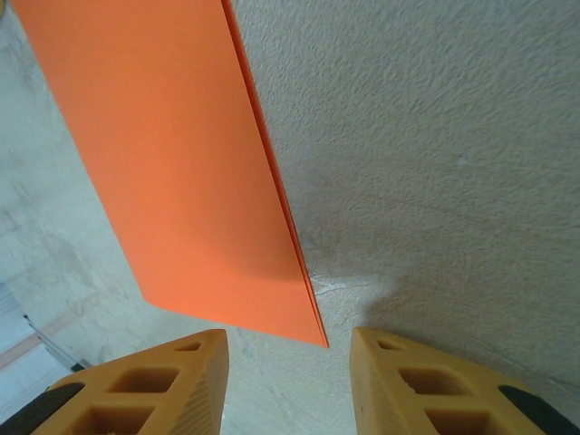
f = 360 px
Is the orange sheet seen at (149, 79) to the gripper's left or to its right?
Left.
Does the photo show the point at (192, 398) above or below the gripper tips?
Below.
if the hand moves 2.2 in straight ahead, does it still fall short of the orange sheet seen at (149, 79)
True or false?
False.
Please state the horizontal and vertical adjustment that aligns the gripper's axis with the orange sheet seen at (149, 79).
Left by 1.5 in, up by 2.4 in.
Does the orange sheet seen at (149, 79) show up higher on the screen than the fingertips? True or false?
True.
